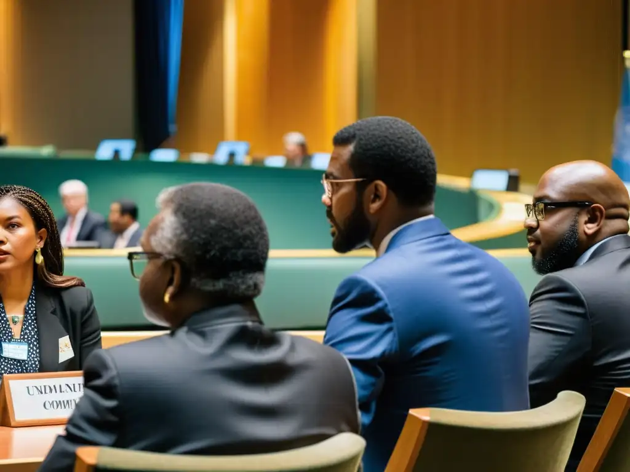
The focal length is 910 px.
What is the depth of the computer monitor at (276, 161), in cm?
1087.5
